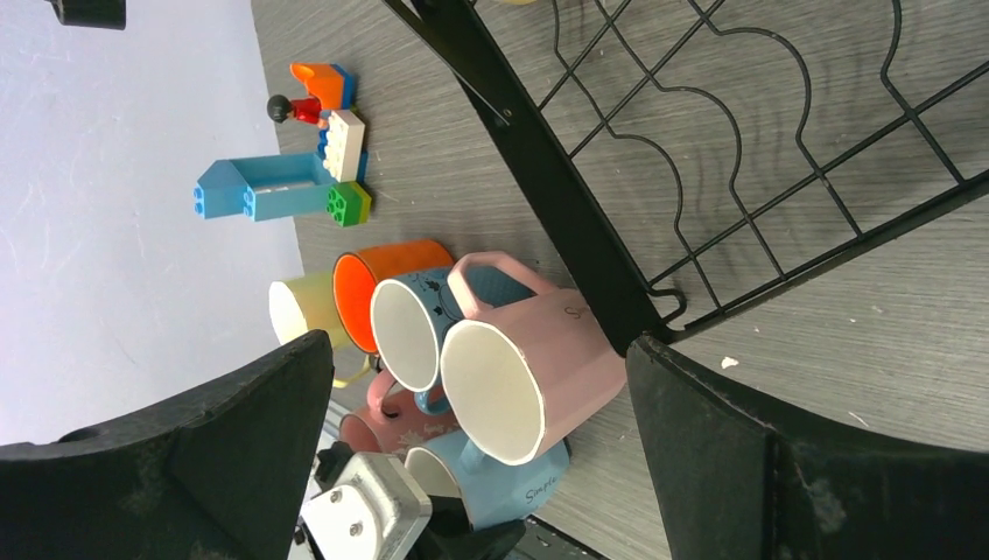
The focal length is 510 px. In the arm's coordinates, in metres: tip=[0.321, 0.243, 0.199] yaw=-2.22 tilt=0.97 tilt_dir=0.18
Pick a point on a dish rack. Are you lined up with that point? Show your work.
Dish rack: at (626, 292)
Where the gripper would land if it went straight down: (728, 256)
Error right in the picture ≈ -0.039 m
Error up in the picture ≈ -0.022 m
Picture right, in the arm's axes = (cos(yaw), sin(yaw)) = (cos(-2.22), sin(-2.22)) = (-0.605, -0.797)
Picture up, in the arm's axes = (-sin(yaw), cos(yaw)) = (0.797, -0.605)
Move = error right · picture right + error up · picture up = -0.039 · (-0.605, -0.797) + (-0.022) · (0.797, -0.605) = (0.006, 0.044) m
New position = tip + move = (0.321, 0.243) + (0.006, 0.044) = (0.327, 0.287) m
Distance to move = √(0.006² + 0.044²) = 0.044 m
Lined up (within 0.02 m)? 0.044 ≥ 0.02, so no
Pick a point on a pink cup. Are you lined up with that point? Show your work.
Pink cup: at (530, 362)
Where the gripper would land if it went straight down: (728, 256)
Error right in the picture ≈ -0.051 m
Error up in the picture ≈ -0.047 m
Picture right, in the arm's axes = (cos(yaw), sin(yaw)) = (cos(-2.22), sin(-2.22)) = (-0.605, -0.797)
Picture up, in the arm's axes = (-sin(yaw), cos(yaw)) = (0.797, -0.605)
Move = error right · picture right + error up · picture up = -0.051 · (-0.605, -0.797) + (-0.047) · (0.797, -0.605) = (-0.007, 0.069) m
New position = tip + move = (0.321, 0.243) + (-0.007, 0.069) = (0.314, 0.312) m
Distance to move = √((-0.007)² + 0.069²) = 0.069 m
Lined up (within 0.02 m)? 0.069 ≥ 0.02, so no
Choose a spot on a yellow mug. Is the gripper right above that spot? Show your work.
Yellow mug: at (300, 296)
Where the gripper would land if it went straight down: (728, 256)
Error right in the picture ≈ -0.333 m
Error up in the picture ≈ -0.078 m
Picture right, in the arm's axes = (cos(yaw), sin(yaw)) = (cos(-2.22), sin(-2.22)) = (-0.605, -0.797)
Picture up, in the arm's axes = (-sin(yaw), cos(yaw)) = (0.797, -0.605)
Move = error right · picture right + error up · picture up = -0.333 · (-0.605, -0.797) + (-0.078) · (0.797, -0.605) = (0.139, 0.313) m
New position = tip + move = (0.321, 0.243) + (0.139, 0.313) = (0.460, 0.556) m
Distance to move = √(0.139² + 0.313²) = 0.342 m
Lined up (within 0.02 m)? 0.342 ≥ 0.02, so no
